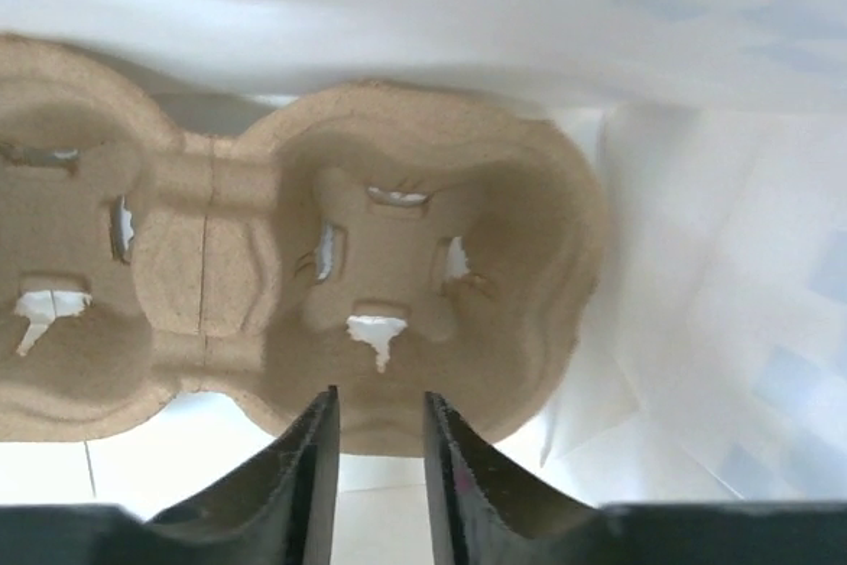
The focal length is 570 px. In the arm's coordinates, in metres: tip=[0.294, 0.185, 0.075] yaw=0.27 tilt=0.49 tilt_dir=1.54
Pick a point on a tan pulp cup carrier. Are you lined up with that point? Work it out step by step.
Tan pulp cup carrier: at (218, 301)
Where the gripper would land: (354, 321)
Error right in the image ≈ -0.041 m
Error up in the image ≈ 0.025 m
Image right, in the arm's axes = (cos(yaw), sin(yaw)) = (cos(0.27), sin(0.27)) = (0.964, 0.267)
Image up, in the arm's axes = (-sin(yaw), cos(yaw)) = (-0.267, 0.964)
Move = error right · image right + error up · image up = -0.041 · (0.964, 0.267) + 0.025 · (-0.267, 0.964) = (-0.046, 0.013) m
New position = tip + move = (0.294, 0.185) + (-0.046, 0.013) = (0.248, 0.198) m
Length of the move = √((-0.046)² + 0.013²) = 0.048 m
Lined up (within 0.02 m)? 0.048 ≥ 0.02, so no
